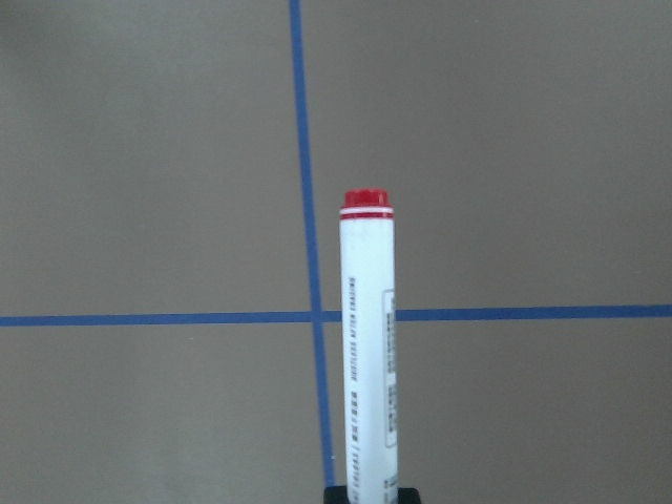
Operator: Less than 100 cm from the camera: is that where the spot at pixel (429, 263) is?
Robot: yes
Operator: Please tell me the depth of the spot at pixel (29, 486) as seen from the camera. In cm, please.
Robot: 48.3 cm
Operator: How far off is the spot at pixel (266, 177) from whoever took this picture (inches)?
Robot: 17.3 in
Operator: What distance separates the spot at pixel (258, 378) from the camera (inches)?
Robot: 17.4 in
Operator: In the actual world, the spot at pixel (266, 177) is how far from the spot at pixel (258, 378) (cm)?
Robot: 18.2 cm
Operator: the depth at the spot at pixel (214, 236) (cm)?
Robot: 44.8 cm
